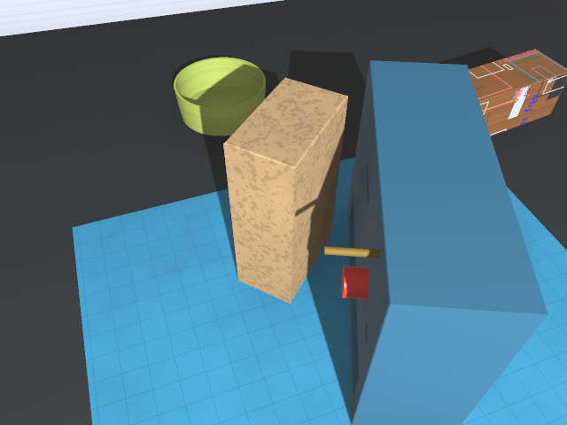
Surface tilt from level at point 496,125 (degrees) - 90°
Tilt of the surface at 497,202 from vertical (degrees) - 90°
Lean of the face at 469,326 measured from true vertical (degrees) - 0°
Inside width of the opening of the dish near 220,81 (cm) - 8.8cm
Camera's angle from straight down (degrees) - 42°
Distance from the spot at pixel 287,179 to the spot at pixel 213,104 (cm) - 28.2cm
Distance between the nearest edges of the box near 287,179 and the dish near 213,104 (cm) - 11.7cm
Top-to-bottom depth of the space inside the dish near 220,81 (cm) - 3.3cm
